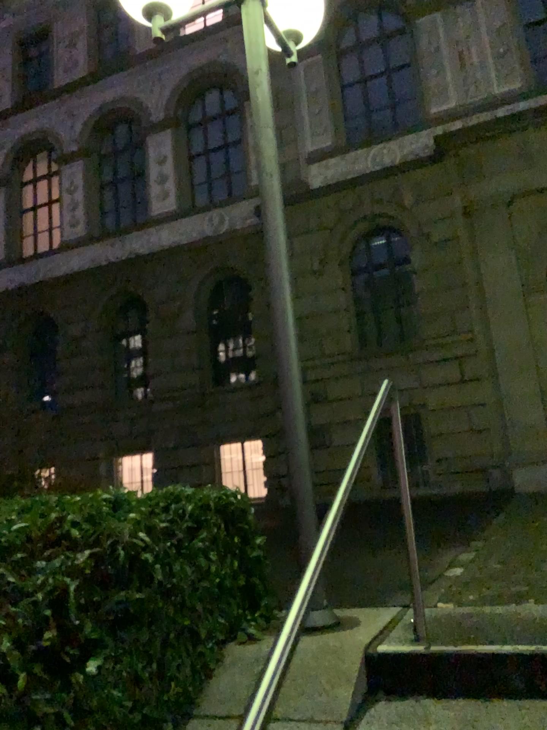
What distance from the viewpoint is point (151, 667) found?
201 cm

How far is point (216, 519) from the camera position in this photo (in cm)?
274

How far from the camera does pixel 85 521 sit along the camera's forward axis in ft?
7.58

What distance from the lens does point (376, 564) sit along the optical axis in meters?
3.82

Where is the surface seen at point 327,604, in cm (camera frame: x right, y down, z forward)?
(27, 122, 301)

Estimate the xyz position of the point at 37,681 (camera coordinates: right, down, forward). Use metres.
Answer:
(-0.68, 0.93, 1.76)

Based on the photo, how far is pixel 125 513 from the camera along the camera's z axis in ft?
8.06

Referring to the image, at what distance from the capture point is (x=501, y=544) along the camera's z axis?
3836 mm

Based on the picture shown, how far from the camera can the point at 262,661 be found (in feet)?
7.52

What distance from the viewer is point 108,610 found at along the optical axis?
6.52ft

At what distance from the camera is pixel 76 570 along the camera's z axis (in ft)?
6.66

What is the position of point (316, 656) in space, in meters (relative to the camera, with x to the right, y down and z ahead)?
(0.16, 1.09, 2.23)

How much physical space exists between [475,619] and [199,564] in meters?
1.11

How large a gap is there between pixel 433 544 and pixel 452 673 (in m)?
2.12
